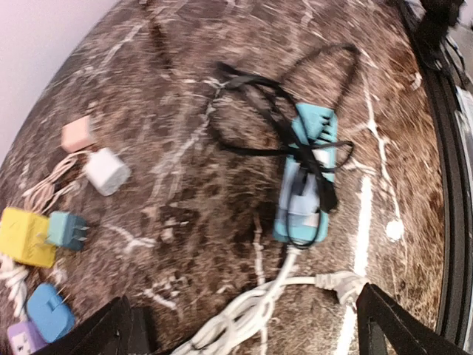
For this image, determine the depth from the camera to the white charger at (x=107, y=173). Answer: ~27.3cm
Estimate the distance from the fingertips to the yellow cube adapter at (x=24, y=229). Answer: ~26.9cm
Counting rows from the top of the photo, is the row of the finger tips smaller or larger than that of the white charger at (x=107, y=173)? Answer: larger
